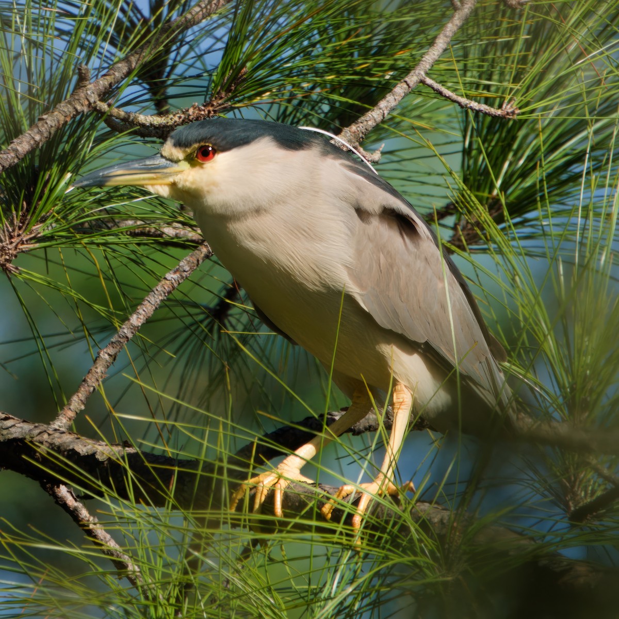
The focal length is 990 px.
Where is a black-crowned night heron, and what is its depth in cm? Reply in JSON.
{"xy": [332, 279], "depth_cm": 64.7}
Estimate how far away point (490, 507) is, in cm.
45.7
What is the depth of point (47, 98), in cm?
64.9
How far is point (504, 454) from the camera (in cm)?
45.8
